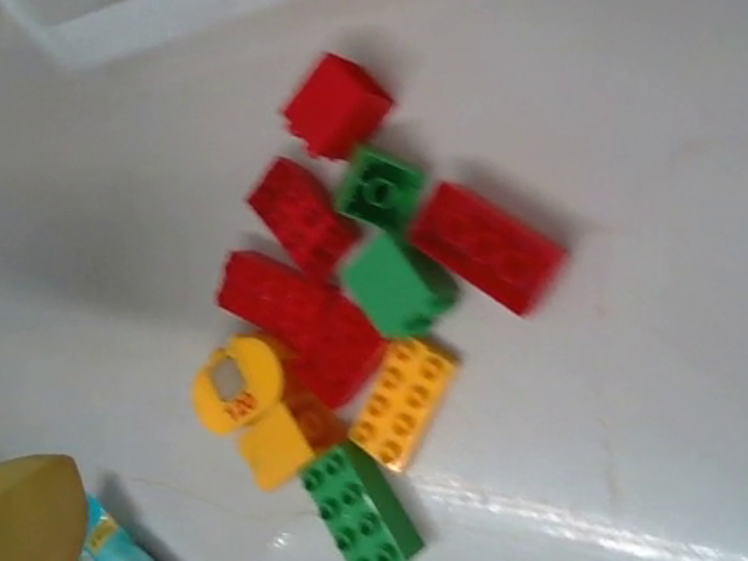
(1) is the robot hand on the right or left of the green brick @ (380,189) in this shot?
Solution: Right
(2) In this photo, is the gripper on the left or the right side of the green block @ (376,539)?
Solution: Right
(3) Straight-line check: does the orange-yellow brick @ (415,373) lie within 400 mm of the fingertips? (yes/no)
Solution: Yes
